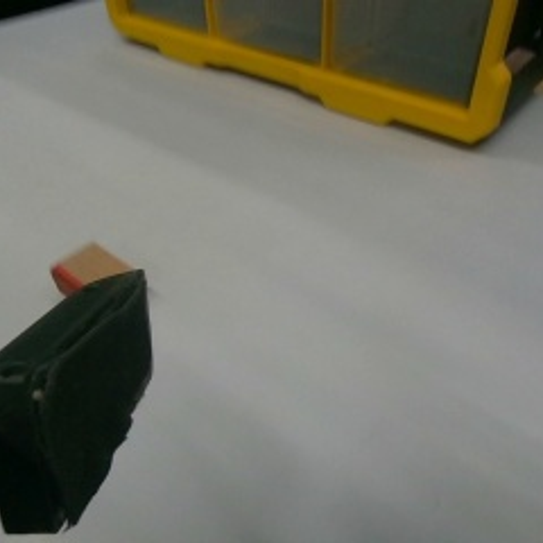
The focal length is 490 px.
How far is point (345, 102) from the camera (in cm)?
36.4
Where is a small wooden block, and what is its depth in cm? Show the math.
Location: (89, 265)
Edge pixels: (56, 278), (112, 255)
Apparent span = √((112 - 56)² + (278 - 255)²) = 61 px
True span ≈ 2.7 cm
Distance = focal length × true span / apparent span = 490 × 2.7 / 61 = 21.7 cm
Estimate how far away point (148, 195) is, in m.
0.29
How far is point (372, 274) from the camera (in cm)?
24.2
